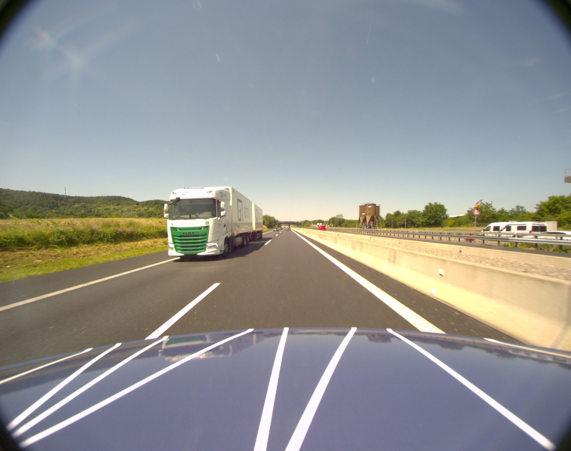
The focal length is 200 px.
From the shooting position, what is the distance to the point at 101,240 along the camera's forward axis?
49.5 feet

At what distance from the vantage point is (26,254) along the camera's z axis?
412 inches

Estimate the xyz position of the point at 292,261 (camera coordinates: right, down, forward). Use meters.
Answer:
(0.27, 1.59, 9.51)

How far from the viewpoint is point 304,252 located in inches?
489

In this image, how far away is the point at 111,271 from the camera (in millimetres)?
8358

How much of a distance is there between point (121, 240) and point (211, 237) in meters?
12.8

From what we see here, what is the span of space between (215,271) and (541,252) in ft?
68.1

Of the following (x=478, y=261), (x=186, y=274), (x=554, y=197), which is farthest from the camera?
(x=554, y=197)

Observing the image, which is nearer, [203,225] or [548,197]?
[203,225]

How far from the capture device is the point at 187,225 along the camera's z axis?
9310 mm

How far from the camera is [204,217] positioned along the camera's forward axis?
9.37 meters

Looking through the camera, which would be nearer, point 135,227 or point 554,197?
point 135,227

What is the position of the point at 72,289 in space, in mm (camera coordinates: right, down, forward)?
(-6292, 1814, 5895)

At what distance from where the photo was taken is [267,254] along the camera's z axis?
12007 mm

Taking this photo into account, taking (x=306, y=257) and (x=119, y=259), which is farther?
(x=119, y=259)

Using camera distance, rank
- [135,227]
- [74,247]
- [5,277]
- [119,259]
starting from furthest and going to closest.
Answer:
1. [135,227]
2. [74,247]
3. [119,259]
4. [5,277]

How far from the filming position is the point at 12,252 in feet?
33.3

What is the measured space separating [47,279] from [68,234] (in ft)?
26.5

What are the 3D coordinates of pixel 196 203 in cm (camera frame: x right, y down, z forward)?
(-429, -115, 951)

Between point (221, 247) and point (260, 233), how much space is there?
16.2 meters

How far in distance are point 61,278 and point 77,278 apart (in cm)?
82

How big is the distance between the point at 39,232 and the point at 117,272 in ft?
26.9

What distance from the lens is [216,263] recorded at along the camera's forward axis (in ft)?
31.6
